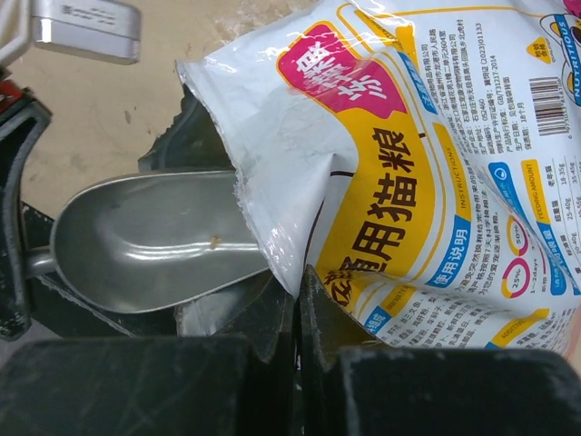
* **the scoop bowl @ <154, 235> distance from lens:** 0.20 metres
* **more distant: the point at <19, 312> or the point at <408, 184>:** the point at <19, 312>
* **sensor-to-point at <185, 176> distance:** 0.20 metres
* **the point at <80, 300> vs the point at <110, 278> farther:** the point at <80, 300>
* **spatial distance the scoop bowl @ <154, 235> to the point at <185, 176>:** 0.04 metres
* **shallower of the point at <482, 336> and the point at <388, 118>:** the point at <388, 118>
